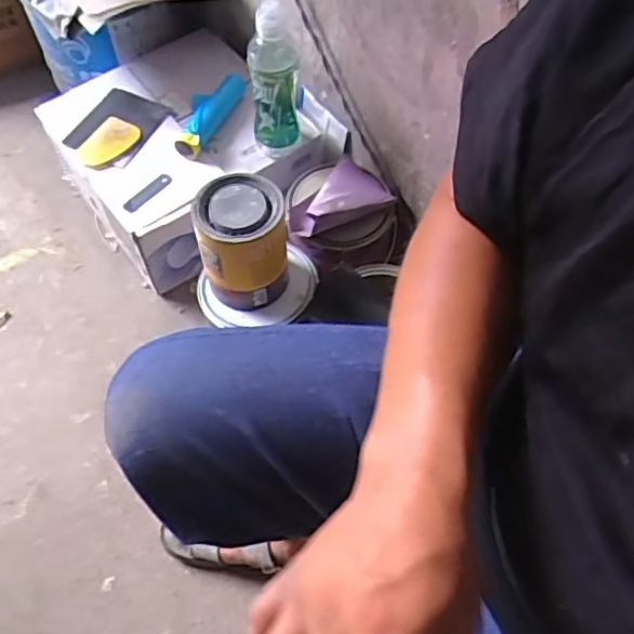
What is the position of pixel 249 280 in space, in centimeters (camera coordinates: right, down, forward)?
(-8.3, -4.4, 78.9)

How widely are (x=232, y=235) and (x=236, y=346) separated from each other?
0.913ft

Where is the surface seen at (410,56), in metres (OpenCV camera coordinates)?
(0.113, -0.313, 0.776)

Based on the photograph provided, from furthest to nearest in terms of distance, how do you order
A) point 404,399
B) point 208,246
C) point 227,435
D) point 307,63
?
point 307,63
point 208,246
point 227,435
point 404,399

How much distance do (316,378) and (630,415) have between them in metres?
0.240

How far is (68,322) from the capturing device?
1.006 meters

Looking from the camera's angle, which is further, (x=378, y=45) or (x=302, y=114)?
(x=302, y=114)

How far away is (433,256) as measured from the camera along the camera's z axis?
15.30 inches

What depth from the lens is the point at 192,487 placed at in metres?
0.471

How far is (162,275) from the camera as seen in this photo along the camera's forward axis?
1.011 metres

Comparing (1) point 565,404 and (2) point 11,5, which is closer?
(1) point 565,404

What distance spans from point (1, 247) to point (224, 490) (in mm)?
789

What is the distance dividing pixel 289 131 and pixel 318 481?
24.59 inches

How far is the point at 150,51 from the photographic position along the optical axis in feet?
3.573

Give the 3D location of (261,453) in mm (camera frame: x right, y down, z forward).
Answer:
(-40, 97, 458)

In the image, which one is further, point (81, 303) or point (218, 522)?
point (81, 303)

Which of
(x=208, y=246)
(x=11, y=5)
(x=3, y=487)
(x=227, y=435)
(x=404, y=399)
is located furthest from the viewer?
(x=11, y=5)

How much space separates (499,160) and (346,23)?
622 mm

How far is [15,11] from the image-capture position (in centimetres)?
118.1

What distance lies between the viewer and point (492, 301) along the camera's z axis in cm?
35.9

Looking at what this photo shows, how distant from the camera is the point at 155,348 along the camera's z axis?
1.588ft

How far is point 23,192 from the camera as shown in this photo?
3.770 feet

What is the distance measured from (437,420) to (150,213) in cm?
69.6
